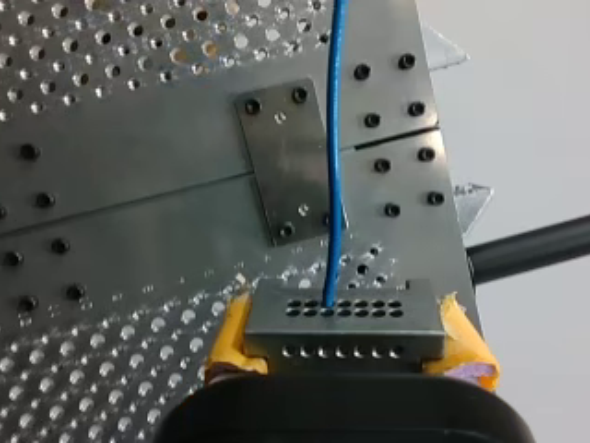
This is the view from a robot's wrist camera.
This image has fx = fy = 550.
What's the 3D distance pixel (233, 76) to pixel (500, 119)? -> 7.7 inches
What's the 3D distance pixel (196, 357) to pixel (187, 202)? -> 4.1 inches
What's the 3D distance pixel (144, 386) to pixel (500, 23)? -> 13.9 inches
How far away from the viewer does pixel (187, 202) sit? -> 14.3 inches
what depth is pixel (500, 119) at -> 15.7 inches
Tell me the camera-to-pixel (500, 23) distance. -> 15.4 inches
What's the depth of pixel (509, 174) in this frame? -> 16.0 inches
